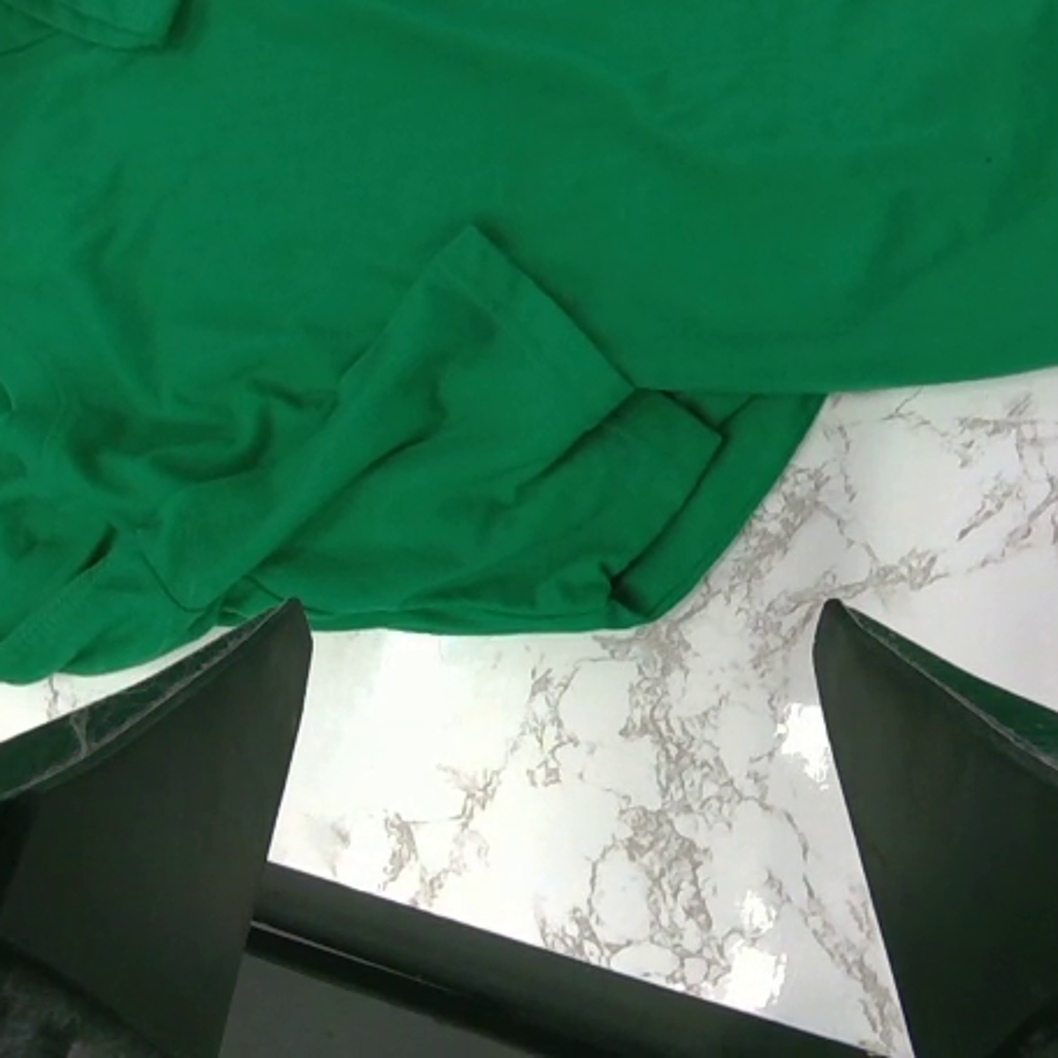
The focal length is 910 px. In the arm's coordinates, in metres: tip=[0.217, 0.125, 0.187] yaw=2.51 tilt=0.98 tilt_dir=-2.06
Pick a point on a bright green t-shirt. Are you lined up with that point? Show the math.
Bright green t-shirt: pixel (411, 286)
Spot straight below the gripper: (659, 611)
Offset right in the image ≈ -0.091 m
Offset up in the image ≈ 0.121 m
Image right, in the arm's axes = (cos(yaw), sin(yaw)) = (cos(2.51), sin(2.51)) = (-0.807, 0.590)
Image up, in the arm's axes = (-sin(yaw), cos(yaw)) = (-0.590, -0.807)
Move = offset right × image right + offset up × image up = -0.091 × (-0.807, 0.590) + 0.121 × (-0.590, -0.807) = (0.002, -0.151) m
Target = tip + move = (0.217, 0.125) + (0.002, -0.151) = (0.219, -0.026) m
Length of the move = √(0.002² + (-0.151)²) = 0.151 m
Lined up (within 0.02 m)? 0.151 ≥ 0.02, so no
